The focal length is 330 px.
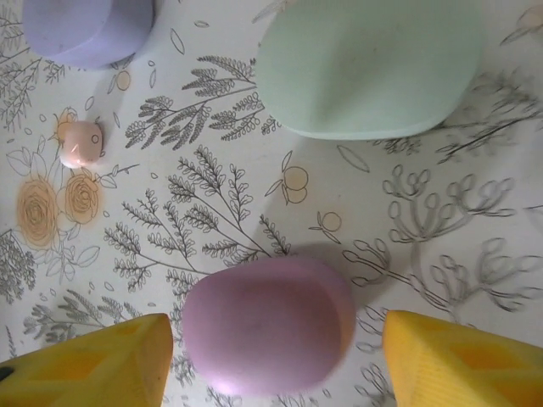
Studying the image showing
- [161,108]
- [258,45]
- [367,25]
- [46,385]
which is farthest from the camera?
[161,108]

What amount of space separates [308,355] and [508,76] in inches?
3.83

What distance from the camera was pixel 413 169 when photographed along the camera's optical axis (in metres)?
0.104

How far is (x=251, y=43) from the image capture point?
12.6 centimetres

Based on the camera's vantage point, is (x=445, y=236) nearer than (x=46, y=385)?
No

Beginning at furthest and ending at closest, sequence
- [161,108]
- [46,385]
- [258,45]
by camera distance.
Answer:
[161,108] > [258,45] > [46,385]

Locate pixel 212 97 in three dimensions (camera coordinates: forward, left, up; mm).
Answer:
(135, 25, 43)

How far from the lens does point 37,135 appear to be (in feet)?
0.612

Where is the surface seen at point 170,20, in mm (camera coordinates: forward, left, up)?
(142, 45, 79)

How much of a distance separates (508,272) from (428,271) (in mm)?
21

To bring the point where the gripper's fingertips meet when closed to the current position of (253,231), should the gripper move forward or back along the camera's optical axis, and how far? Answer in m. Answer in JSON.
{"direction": "forward", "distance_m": 0.037}

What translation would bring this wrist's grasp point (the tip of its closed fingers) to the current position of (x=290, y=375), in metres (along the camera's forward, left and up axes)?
(0.003, -0.004, -0.015)

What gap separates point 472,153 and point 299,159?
0.179 ft

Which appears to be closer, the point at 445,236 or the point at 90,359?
the point at 90,359

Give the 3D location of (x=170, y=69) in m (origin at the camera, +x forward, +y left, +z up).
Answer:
(0.144, 0.045, 0.058)

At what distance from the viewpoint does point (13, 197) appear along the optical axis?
20.0 centimetres

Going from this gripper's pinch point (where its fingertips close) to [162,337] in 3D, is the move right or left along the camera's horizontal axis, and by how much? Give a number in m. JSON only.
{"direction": "left", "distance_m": 0.031}

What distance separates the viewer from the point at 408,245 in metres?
0.106

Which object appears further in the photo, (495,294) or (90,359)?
(495,294)

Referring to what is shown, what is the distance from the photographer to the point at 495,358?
7.0 centimetres

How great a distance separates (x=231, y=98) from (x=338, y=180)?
0.054 metres

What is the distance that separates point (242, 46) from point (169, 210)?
0.248 ft

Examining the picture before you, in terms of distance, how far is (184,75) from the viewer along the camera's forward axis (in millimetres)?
141

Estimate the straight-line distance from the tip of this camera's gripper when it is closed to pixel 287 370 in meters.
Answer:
0.014

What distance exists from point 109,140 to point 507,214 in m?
0.166

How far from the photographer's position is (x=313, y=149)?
0.118 meters

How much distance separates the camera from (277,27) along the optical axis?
0.310 ft
